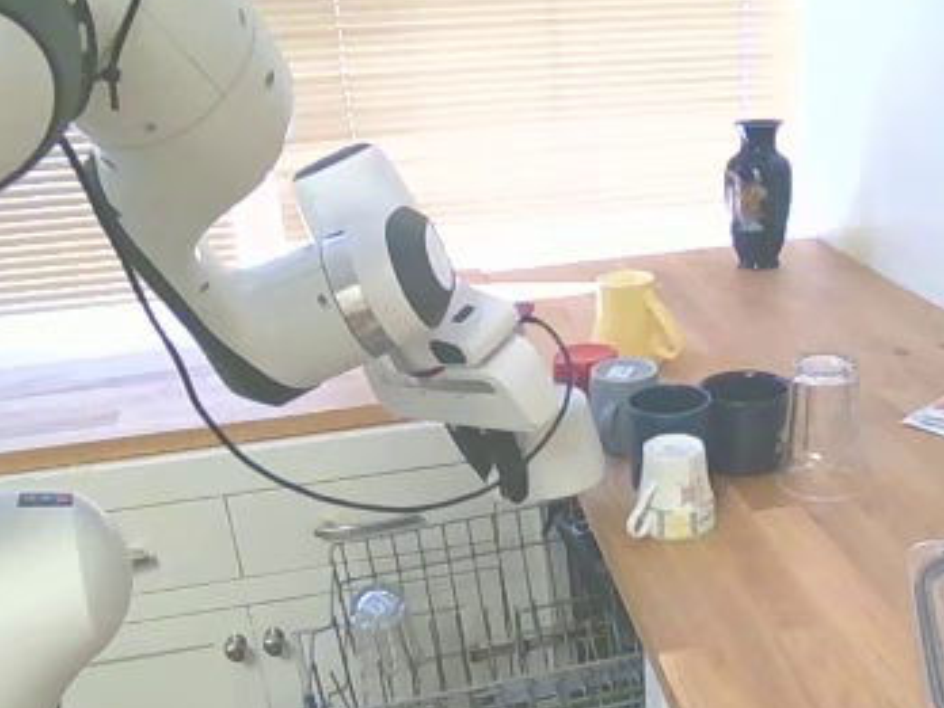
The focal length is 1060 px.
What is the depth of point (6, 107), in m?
0.57
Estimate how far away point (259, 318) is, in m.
0.76
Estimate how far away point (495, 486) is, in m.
0.99
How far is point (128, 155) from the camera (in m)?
0.60
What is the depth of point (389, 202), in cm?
80.6
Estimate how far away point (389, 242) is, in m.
0.77
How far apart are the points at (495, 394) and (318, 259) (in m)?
0.19
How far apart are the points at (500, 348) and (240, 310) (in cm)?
19.9
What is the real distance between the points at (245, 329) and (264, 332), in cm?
1.6
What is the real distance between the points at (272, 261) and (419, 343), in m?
0.13
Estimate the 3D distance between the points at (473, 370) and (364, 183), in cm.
16.7
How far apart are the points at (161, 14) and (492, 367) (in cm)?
35.0
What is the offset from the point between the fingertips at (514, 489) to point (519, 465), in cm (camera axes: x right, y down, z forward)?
0.7, -2.4, -2.3
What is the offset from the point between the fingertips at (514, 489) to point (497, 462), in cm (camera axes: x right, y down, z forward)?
-1.1, -2.7, -4.0
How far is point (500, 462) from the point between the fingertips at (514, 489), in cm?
5.2
